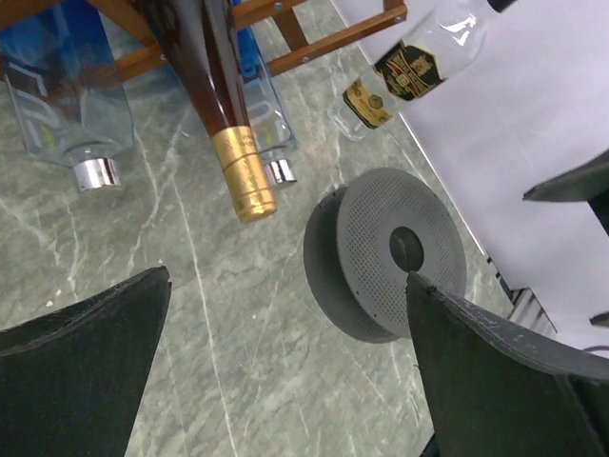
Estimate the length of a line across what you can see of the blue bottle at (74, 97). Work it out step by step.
Real size: about 8.2 cm
Edge pixels: (16, 115), (121, 84)
Size in the image = sqrt((121 - 16)^2 + (115 - 84)^2) = 109 px
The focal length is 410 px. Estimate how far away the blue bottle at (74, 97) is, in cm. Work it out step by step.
Depth = focal length * real size / size in the image = 410 * 8.2 / 109 = 30.8 cm
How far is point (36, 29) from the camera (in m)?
0.314
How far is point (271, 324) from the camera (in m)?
0.424
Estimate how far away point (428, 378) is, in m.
0.122
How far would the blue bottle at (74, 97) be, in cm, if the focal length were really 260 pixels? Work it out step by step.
Depth = focal length * real size / size in the image = 260 * 8.2 / 109 = 19.6 cm
